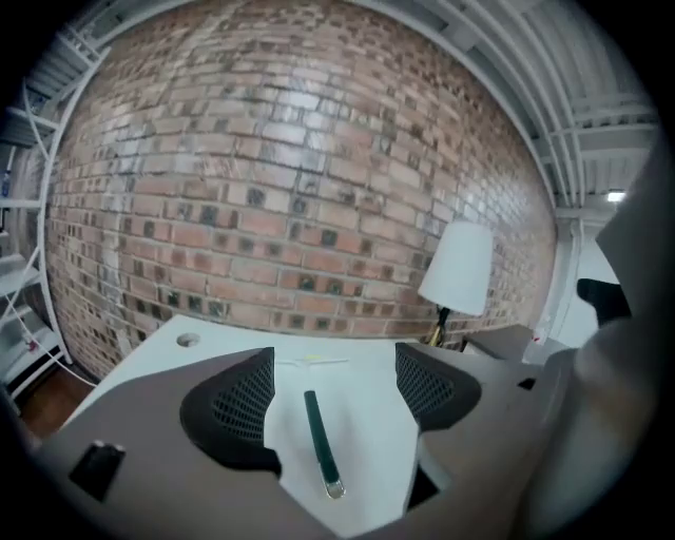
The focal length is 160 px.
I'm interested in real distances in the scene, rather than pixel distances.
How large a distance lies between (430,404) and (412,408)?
0.019 m

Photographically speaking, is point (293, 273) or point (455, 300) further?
point (293, 273)

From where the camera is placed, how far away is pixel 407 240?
47.2 cm

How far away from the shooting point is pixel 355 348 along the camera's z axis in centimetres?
44.4

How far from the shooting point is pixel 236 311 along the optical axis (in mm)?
390

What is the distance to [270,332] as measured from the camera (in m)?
0.423

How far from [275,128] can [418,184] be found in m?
0.449

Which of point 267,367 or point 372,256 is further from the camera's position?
point 372,256

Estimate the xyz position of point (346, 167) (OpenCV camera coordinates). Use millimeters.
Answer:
(29, -273, 385)

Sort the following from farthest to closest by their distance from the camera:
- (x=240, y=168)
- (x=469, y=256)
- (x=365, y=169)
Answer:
(x=365, y=169) > (x=240, y=168) > (x=469, y=256)

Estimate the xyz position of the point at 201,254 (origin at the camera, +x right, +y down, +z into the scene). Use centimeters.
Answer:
(-34.7, -3.6, 34.2)

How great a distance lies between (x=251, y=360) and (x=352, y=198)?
1.383 ft

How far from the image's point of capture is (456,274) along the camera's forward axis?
0.268 metres

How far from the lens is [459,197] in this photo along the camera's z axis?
49.8 centimetres

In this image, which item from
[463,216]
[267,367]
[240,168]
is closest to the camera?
[267,367]

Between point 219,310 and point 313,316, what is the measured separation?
0.268 meters

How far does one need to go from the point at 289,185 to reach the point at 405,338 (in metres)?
0.638

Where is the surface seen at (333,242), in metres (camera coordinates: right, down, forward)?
(-0.005, -0.070, 0.418)

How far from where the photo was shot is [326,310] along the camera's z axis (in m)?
0.452

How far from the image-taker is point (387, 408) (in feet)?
0.813

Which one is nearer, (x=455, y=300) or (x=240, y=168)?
(x=455, y=300)

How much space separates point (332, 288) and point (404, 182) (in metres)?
0.387

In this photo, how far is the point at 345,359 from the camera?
386mm
